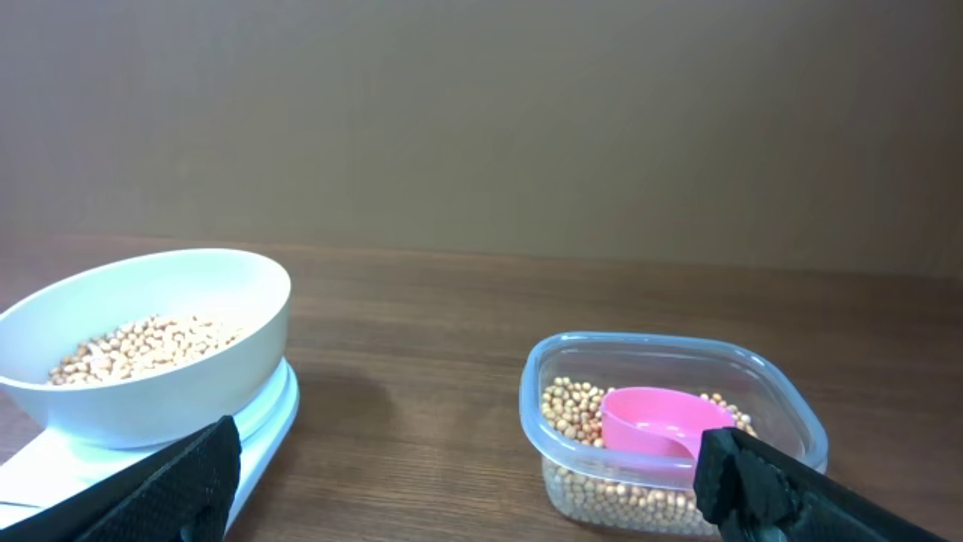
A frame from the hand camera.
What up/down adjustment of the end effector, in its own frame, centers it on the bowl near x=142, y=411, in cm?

It's 10.2 cm down in the gripper's frame.

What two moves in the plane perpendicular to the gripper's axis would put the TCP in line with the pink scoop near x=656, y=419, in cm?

Go 11.5 cm right and 14.6 cm down.

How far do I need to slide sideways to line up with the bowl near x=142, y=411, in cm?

Probably 17.6 cm left.

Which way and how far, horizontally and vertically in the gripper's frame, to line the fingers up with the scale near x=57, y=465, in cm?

Shift 25.2 cm left and 15.6 cm down.

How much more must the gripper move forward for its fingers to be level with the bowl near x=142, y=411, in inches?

5.0 in along the approach axis.

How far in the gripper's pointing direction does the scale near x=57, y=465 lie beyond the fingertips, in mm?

141 mm forward.

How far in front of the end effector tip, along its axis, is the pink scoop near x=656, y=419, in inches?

Still 6.9 in.

